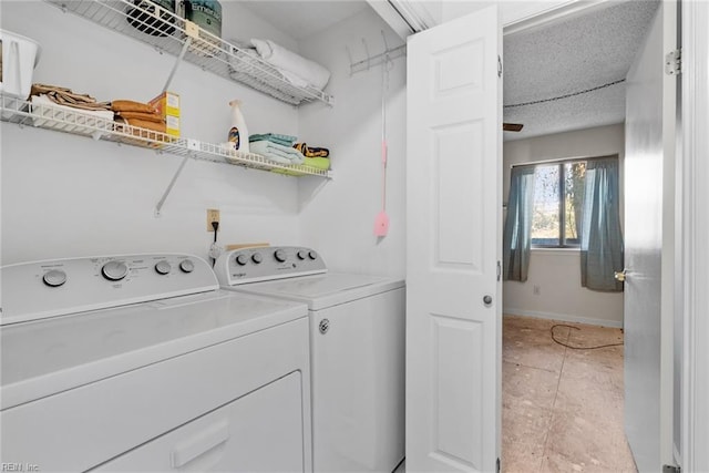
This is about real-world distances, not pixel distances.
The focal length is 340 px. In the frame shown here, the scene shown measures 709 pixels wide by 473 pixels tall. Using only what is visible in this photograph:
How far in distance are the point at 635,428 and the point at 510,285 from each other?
129 inches

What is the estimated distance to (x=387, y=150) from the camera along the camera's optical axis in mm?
1855

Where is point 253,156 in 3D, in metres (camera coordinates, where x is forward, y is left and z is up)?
(1.60, 0.48, 0.38)

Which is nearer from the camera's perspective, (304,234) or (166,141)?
(166,141)

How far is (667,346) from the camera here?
3.73ft

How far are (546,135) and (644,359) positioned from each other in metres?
3.70

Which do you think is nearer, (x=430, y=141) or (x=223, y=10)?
(x=430, y=141)

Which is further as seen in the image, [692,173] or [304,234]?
[304,234]

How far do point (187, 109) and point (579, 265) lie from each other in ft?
15.5

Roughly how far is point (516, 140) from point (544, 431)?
12.5 feet

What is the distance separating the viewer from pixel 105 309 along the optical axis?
1.07m

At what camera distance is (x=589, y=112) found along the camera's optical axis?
359 cm

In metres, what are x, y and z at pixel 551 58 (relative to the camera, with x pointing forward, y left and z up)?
(2.42, -1.41, 1.28)

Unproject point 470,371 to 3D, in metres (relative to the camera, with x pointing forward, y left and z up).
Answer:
(1.43, -0.49, -0.57)

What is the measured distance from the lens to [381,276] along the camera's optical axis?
1.88 metres

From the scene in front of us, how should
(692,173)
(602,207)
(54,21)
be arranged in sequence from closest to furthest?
1. (692,173)
2. (54,21)
3. (602,207)

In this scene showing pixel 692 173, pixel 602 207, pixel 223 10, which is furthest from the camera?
pixel 602 207

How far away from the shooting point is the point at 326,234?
82.6 inches

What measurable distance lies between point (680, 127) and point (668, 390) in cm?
88

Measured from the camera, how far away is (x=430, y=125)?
150cm

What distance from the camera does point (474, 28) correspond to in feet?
4.51

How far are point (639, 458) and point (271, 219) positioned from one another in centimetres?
223

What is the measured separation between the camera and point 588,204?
14.0 ft
